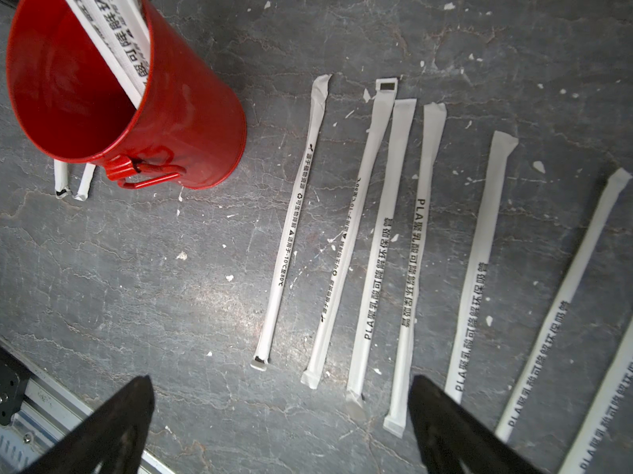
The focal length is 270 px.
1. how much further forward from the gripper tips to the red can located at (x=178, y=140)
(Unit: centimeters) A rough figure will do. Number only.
10
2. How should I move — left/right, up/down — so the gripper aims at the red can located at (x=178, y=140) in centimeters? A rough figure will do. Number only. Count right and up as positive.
(-6, +7)
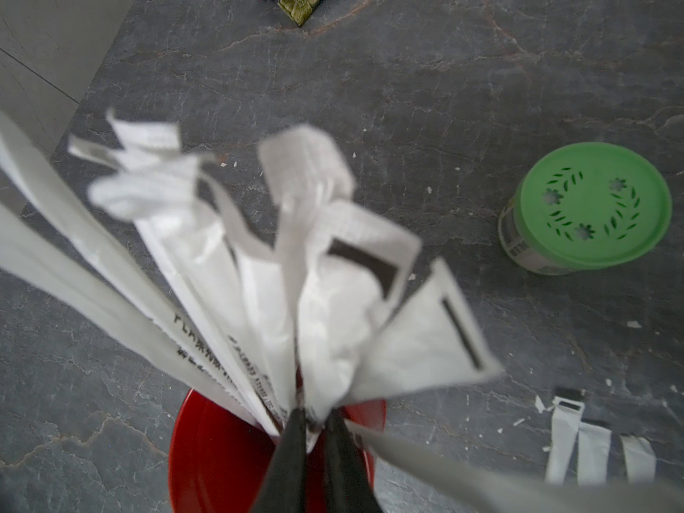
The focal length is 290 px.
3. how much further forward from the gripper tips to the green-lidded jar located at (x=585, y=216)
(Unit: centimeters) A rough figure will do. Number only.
9
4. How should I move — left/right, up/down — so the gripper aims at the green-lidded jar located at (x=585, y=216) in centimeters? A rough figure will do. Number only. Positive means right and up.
(+15, +3)
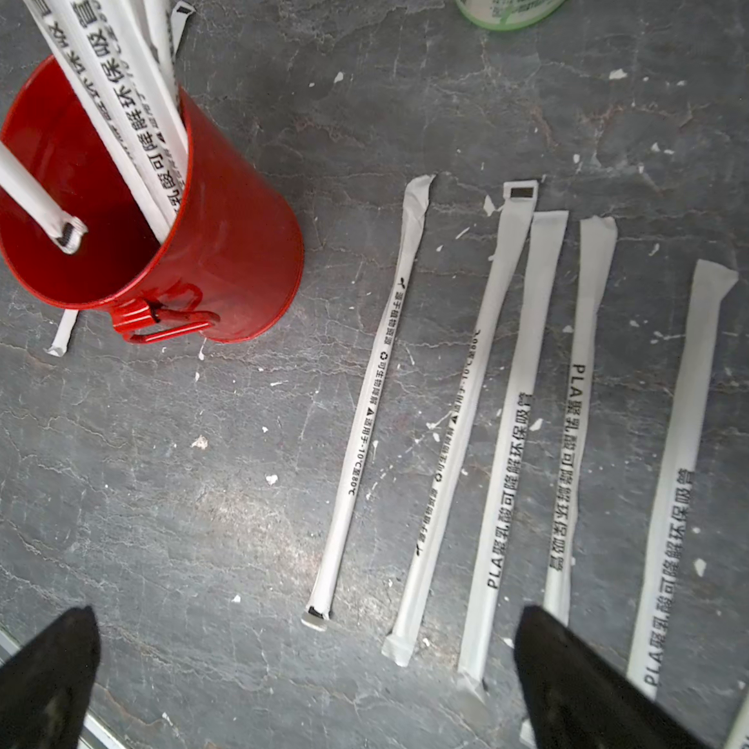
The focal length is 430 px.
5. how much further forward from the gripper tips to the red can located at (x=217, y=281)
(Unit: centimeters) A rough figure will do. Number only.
12
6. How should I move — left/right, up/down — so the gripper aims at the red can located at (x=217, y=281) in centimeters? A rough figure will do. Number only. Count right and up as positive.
(-4, +4)
